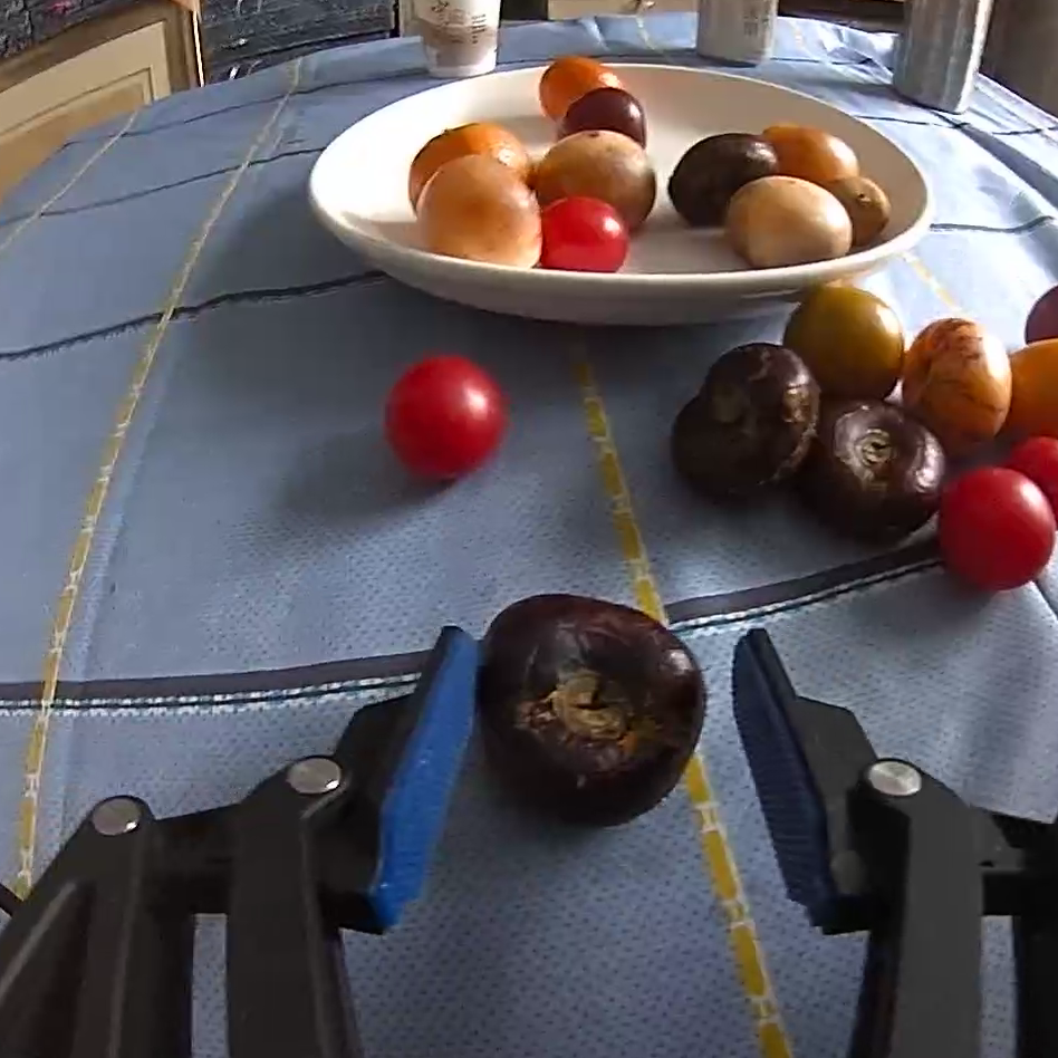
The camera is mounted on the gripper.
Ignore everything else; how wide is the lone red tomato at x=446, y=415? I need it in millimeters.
31 mm
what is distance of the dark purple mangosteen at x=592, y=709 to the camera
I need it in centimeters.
11.2 cm
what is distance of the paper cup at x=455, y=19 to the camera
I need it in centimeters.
41.2 cm
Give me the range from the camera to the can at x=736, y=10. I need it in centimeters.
45.2 cm
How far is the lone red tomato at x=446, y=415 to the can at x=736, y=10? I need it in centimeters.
48.6 cm
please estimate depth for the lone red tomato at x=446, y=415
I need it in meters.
0.161 m
